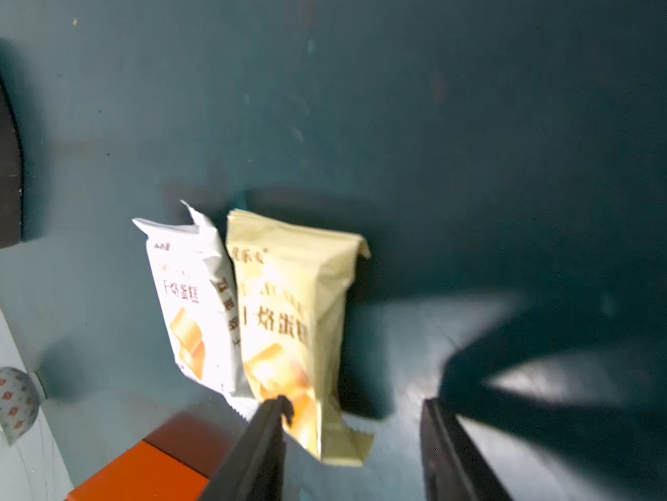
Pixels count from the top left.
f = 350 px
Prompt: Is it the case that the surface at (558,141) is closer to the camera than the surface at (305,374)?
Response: yes

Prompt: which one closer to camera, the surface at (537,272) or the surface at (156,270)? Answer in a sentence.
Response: The surface at (537,272) is nearer the lens.

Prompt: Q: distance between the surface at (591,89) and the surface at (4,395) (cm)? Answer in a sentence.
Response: The distance is about 72.9 centimetres.

